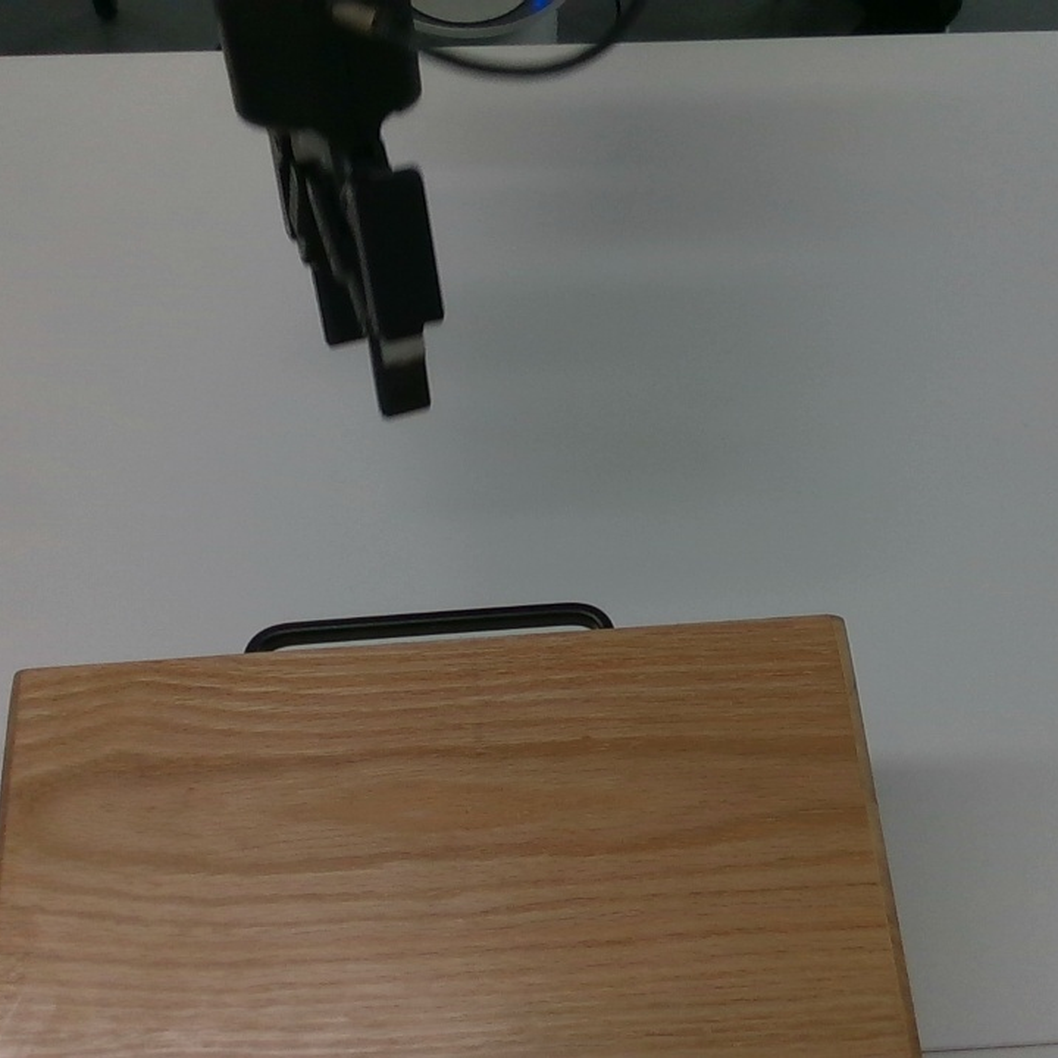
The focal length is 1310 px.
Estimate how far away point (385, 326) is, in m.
0.502
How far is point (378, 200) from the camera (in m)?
0.484
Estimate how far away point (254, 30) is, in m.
0.481
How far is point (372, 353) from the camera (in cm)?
53.1
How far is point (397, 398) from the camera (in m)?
0.538
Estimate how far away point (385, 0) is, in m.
0.488
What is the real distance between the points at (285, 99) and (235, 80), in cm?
2.7
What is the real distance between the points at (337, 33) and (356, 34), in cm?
0.7
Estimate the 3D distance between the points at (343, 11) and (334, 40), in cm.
2.0
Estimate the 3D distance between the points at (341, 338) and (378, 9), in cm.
17.2
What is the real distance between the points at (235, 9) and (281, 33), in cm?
2.0
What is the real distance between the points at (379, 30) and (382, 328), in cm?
11.0
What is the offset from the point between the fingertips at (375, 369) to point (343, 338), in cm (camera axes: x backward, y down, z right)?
-3.2, -1.8, -2.0
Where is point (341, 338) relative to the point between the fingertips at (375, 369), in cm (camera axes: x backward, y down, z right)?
-3.2, -1.8, -2.1
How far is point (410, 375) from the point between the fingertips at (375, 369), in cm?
5.8
